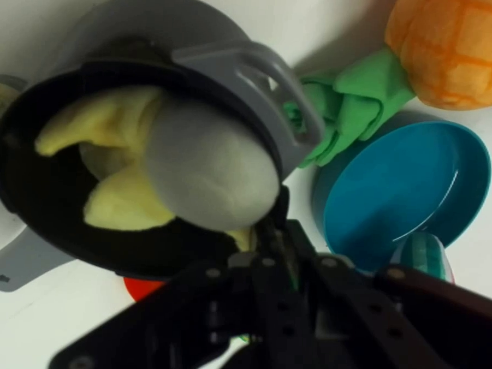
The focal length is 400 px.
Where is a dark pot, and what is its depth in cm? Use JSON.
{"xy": [35, 188], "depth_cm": 16.5}
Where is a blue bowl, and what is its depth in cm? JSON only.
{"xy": [405, 182], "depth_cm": 28.3}
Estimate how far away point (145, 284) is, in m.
0.275
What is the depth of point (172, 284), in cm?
11.5
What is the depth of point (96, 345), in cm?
9.1
